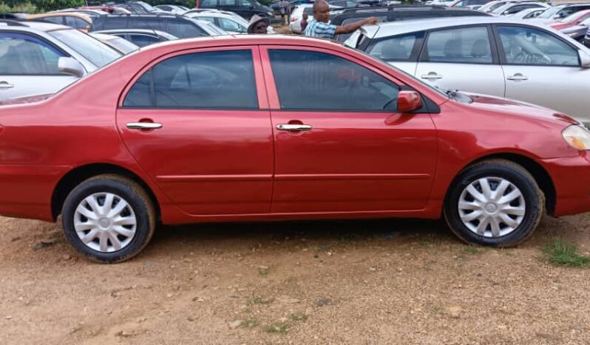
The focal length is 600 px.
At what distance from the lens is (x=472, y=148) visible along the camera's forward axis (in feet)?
14.0

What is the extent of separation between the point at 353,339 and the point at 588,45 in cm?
1475

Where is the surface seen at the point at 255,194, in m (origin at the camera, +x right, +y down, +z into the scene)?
(-0.28, 0.16, 4.29)

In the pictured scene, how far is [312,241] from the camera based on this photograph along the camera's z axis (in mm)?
4691

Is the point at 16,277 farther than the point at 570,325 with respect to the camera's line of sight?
Yes

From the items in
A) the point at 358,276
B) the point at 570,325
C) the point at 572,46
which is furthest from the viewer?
the point at 572,46

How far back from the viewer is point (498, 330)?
10.9 ft

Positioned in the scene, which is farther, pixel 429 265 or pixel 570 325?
pixel 429 265

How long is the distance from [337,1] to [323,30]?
24435mm

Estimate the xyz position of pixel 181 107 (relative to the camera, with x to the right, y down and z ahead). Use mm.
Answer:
(-802, -457, 4238)

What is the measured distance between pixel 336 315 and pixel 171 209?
1.50 m

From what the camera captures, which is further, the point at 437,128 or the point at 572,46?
the point at 572,46

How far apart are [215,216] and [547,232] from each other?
2.64m

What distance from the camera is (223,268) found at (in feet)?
14.0

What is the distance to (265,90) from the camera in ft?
14.0

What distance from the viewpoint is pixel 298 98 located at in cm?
428

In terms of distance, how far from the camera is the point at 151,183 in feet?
13.9

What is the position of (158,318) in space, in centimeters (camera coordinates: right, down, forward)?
(-82, 87, 359)

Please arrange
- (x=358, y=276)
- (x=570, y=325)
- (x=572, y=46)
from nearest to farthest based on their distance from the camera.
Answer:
(x=570, y=325)
(x=358, y=276)
(x=572, y=46)

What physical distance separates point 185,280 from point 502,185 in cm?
234

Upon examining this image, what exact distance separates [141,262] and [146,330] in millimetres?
1017

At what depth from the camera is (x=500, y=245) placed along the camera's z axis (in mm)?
4410

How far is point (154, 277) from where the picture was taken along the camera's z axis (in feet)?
13.6
